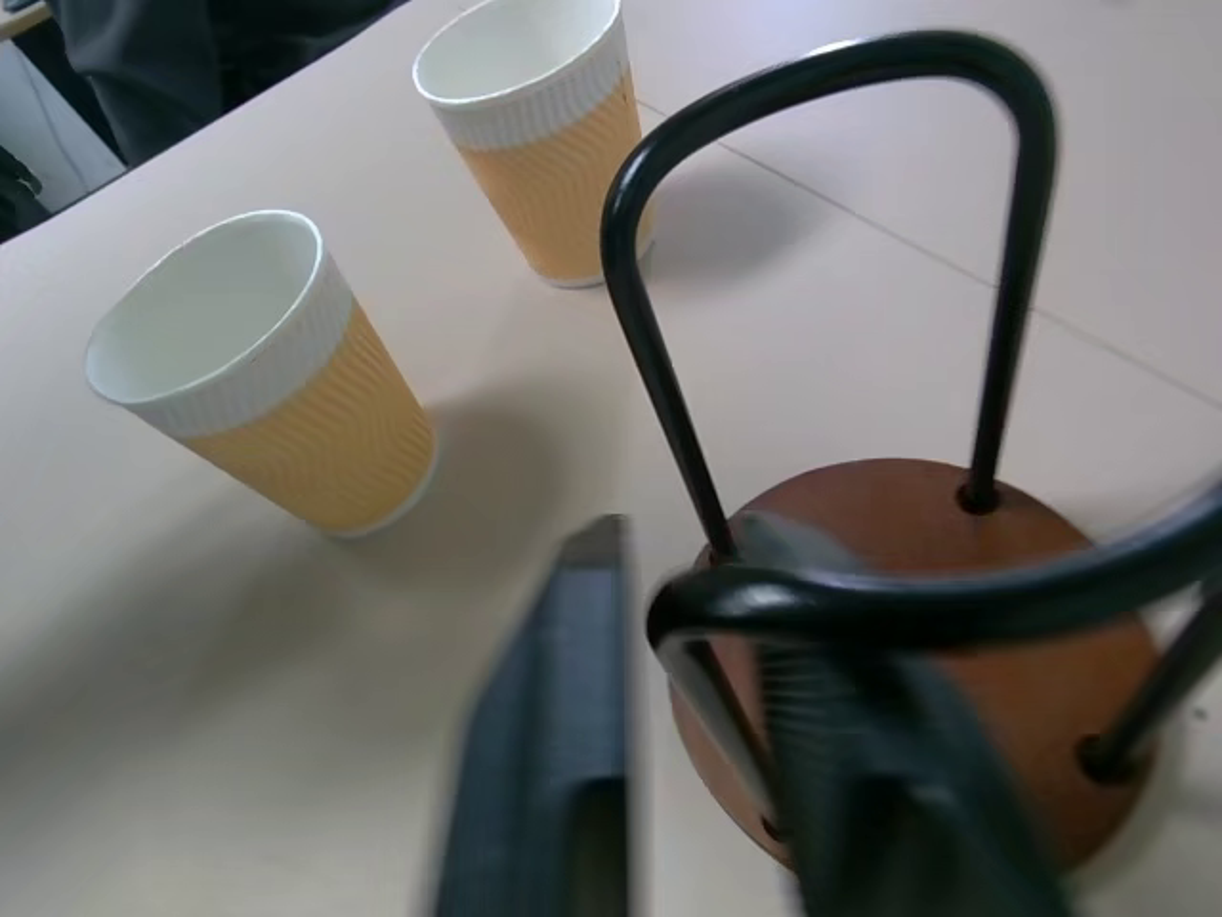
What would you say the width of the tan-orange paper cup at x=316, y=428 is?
about 6.7cm

